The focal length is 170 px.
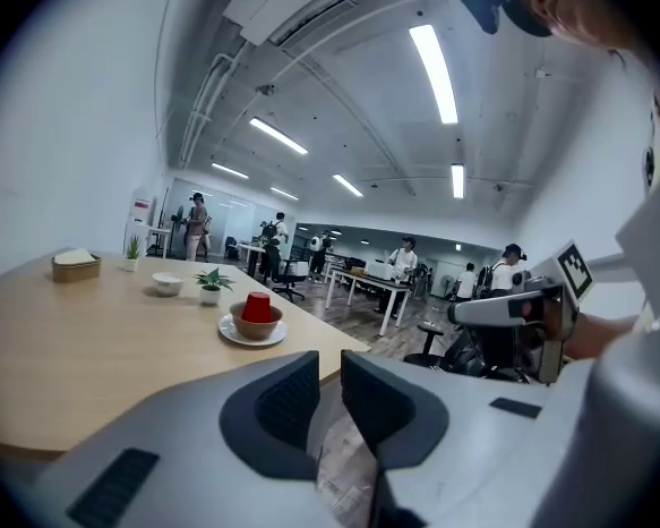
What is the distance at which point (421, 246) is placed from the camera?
5415mm

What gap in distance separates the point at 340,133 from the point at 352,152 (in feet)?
2.307

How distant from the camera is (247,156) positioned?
5.071 meters

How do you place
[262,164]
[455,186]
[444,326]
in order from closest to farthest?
[455,186], [444,326], [262,164]

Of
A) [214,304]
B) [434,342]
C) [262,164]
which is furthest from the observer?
[262,164]

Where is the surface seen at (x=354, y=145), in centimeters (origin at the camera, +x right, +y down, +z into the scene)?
(58.4, -279.8, 356.0)

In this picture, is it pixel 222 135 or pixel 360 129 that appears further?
pixel 222 135

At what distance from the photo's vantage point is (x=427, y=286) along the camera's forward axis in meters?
5.343

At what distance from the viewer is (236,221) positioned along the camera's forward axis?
5307 mm

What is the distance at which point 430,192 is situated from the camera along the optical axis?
4324 millimetres

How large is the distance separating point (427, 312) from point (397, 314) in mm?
1650

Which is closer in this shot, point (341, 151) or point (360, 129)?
point (360, 129)

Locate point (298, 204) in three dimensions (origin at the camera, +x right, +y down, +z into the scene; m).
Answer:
(-1.281, -2.421, 6.675)

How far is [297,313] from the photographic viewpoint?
1.784ft

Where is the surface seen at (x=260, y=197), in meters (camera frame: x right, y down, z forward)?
(-2.492, -2.412, 5.731)

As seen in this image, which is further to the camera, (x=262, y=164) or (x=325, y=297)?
(x=262, y=164)

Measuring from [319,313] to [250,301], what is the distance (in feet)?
8.198

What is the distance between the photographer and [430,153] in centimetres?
285.3

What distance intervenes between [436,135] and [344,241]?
429.9 cm

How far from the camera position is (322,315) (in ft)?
8.695

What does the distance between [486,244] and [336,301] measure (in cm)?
428.4

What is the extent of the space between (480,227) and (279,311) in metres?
5.497

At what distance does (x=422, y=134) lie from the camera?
2451mm
